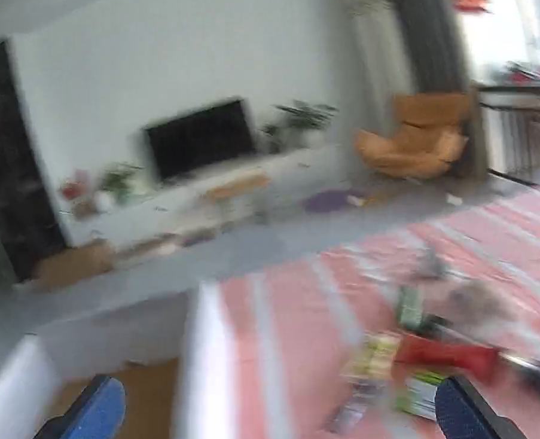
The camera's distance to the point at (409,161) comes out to 1.91 m.
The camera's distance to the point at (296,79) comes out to 2.86 m.
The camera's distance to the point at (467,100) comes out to 2.15 m.
